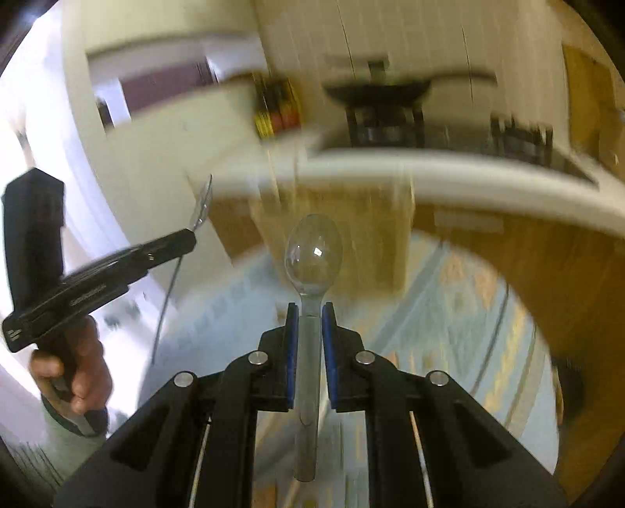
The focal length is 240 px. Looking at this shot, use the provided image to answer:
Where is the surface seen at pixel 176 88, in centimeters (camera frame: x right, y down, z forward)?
(-82.7, -101.7, 103.5)

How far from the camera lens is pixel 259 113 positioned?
75.7 centimetres

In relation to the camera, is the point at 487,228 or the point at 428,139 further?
the point at 428,139

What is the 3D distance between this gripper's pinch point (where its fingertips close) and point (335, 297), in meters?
0.212

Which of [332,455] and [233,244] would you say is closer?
[332,455]

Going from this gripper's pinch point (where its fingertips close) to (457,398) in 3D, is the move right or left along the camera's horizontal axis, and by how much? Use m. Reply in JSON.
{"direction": "right", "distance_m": 0.045}

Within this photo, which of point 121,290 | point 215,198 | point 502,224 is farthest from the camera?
point 215,198

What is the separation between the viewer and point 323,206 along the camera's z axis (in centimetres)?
24.6

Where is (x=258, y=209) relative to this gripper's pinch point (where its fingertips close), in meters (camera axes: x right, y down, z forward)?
(-0.064, -0.090, 0.151)

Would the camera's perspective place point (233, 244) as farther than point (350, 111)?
Yes

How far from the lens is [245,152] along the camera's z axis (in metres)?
0.758

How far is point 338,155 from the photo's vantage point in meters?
0.484

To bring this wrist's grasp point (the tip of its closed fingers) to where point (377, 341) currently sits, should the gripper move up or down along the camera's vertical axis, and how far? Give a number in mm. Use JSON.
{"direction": "down", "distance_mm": 71}

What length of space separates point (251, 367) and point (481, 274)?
36.4 centimetres

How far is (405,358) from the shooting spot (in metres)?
0.246

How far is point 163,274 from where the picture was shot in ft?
1.882

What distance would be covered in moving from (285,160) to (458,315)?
482 mm

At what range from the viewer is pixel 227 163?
690mm

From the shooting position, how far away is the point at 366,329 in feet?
0.951

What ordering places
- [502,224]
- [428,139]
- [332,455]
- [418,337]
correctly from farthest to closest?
[428,139]
[502,224]
[418,337]
[332,455]

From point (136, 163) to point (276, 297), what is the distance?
49.3cm

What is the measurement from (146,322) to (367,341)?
2.944 ft

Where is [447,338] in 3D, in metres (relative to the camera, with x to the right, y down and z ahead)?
(0.168, 0.104, 0.249)

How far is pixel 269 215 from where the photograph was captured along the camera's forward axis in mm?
275

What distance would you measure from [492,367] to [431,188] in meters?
0.299

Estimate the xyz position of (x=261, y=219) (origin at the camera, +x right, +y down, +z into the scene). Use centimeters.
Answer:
(-6.0, -4.2, 28.5)

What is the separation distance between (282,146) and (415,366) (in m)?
0.671
